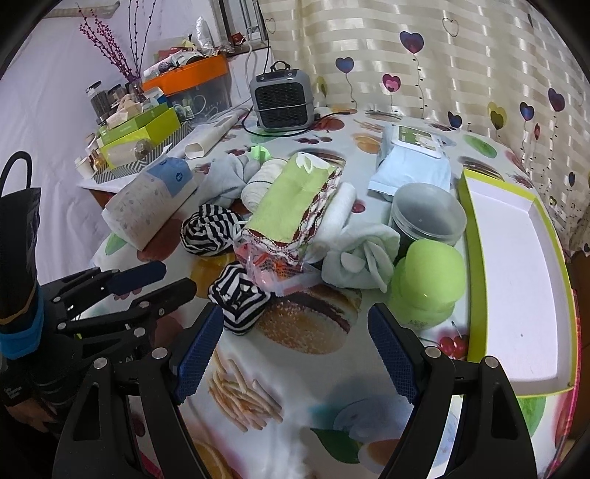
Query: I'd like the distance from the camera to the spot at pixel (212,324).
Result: 9.8 cm
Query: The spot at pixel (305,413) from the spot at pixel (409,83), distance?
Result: 67.2 cm
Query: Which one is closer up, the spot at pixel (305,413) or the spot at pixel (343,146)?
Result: the spot at pixel (305,413)
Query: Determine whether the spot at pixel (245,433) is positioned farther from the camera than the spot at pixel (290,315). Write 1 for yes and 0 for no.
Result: 0
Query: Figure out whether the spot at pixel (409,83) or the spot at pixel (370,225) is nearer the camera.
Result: the spot at pixel (370,225)
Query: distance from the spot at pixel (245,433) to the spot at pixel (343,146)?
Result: 41.3 cm
